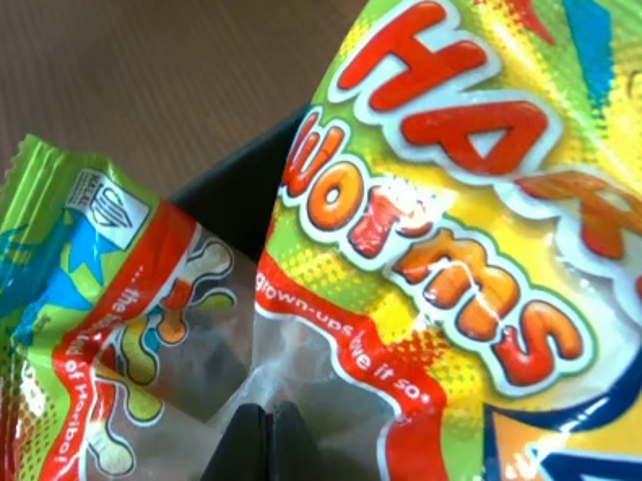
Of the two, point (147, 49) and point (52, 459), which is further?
point (147, 49)

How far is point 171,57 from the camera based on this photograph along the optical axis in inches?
9.39

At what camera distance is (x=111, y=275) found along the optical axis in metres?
0.107

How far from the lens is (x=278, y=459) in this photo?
0.233 feet

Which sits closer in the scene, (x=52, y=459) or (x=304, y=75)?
(x=52, y=459)

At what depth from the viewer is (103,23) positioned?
0.852 feet

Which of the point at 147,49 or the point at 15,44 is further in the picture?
the point at 15,44

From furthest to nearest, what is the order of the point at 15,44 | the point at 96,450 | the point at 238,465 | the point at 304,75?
the point at 15,44, the point at 304,75, the point at 96,450, the point at 238,465

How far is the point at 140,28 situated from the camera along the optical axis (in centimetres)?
25.2

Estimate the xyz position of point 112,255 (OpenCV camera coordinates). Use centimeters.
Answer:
(-4.4, 0.3, 10.7)

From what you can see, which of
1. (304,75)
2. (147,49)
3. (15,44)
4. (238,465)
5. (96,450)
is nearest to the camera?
(238,465)

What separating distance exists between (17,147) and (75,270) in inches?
6.63

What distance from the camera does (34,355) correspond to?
10.4 centimetres

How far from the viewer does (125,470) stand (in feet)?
0.303

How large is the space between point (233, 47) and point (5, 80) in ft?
0.420

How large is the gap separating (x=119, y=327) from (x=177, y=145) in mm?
124

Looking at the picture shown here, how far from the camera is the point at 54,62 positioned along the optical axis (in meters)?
0.256

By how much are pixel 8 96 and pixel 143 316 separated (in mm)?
207

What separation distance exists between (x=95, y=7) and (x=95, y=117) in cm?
7.6

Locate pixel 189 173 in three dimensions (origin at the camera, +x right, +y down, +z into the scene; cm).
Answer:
(-5.3, -2.7, 20.9)

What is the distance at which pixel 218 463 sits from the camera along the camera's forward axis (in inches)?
2.75

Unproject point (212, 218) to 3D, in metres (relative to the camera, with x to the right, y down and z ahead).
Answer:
(-0.028, -0.006, 0.135)

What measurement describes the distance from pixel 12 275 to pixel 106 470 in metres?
0.044
